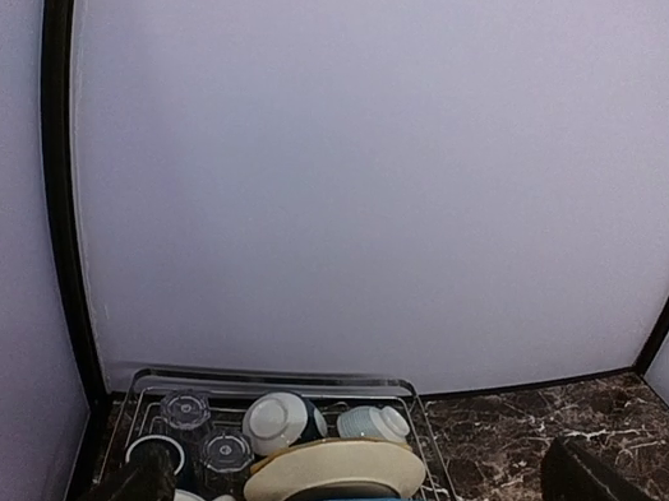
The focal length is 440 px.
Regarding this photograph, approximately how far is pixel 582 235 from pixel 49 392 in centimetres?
87.7

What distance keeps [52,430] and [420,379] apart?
0.608m

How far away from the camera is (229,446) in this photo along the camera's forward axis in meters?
0.466

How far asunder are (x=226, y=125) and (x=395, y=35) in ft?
0.784

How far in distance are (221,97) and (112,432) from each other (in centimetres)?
50.9

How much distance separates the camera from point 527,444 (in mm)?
650

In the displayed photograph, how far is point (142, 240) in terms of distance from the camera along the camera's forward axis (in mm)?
561

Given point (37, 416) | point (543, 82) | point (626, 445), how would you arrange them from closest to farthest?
1. point (37, 416)
2. point (543, 82)
3. point (626, 445)

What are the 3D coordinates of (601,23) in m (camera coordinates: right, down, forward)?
(0.410, -0.349, 0.523)

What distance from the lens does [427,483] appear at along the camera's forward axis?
570 mm

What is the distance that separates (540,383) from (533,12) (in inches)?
27.46

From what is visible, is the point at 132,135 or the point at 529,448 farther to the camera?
the point at 529,448

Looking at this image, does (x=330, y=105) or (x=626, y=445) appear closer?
(x=330, y=105)

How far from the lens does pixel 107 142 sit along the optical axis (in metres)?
0.495

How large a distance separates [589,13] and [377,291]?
21.43 inches

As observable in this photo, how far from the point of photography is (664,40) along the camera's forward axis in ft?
1.793

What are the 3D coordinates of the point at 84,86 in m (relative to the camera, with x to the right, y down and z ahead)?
(-0.312, -0.202, 0.458)

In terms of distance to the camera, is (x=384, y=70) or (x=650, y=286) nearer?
(x=384, y=70)

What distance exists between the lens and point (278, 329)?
25.81 inches

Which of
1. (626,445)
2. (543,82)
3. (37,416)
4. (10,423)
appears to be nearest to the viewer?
(10,423)

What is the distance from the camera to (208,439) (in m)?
0.471

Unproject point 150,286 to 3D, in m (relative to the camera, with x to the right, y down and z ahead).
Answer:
(-0.265, 0.052, 0.590)

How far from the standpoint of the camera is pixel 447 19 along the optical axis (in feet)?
1.634
